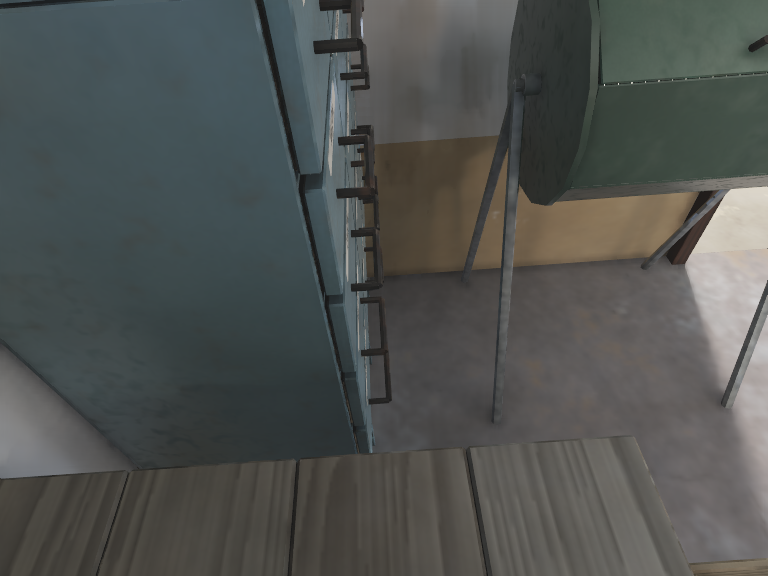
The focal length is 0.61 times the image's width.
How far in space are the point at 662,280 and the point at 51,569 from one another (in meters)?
1.83

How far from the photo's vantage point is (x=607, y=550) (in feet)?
1.21

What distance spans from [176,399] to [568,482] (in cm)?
44.9

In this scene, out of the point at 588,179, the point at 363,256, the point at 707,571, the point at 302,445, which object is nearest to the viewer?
the point at 707,571

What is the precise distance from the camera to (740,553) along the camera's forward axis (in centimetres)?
110.9

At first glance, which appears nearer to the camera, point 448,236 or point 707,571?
point 707,571

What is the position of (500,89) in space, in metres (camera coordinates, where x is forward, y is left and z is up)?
(1.269, -0.312, 0.531)

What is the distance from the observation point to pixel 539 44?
2.975 ft

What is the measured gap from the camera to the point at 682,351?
1487mm

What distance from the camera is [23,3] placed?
26.8cm

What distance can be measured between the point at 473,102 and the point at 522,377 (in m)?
0.82

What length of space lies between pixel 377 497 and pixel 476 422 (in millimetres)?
1017

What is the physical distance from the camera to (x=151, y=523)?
0.40 metres

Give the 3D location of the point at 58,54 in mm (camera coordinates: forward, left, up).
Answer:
(284, 195, 140)

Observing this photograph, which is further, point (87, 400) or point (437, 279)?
point (437, 279)

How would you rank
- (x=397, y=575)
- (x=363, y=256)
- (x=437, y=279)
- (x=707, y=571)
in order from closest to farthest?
(x=397, y=575), (x=707, y=571), (x=363, y=256), (x=437, y=279)

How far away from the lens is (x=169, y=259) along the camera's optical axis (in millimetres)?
410

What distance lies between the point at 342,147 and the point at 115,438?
0.50m

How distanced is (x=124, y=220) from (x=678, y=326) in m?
1.67

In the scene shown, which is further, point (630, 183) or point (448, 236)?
point (448, 236)

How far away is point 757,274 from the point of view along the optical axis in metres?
1.69

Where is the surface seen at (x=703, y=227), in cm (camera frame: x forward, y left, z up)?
(160.6, -108.2, 20.5)

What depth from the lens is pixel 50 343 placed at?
48.8cm
